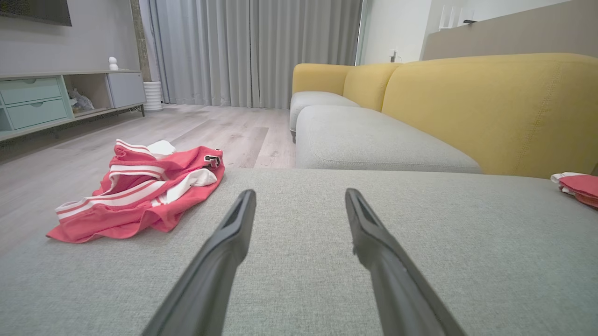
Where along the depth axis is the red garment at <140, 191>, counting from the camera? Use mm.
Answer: 299 millimeters.
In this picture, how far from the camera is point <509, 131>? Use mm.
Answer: 668 millimeters.
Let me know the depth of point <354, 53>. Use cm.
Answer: 342.9 centimeters.
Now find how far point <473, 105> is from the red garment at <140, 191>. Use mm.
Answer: 1024 millimeters.
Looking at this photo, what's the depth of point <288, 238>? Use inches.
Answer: 10.4 inches.
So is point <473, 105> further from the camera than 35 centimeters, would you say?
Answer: Yep.
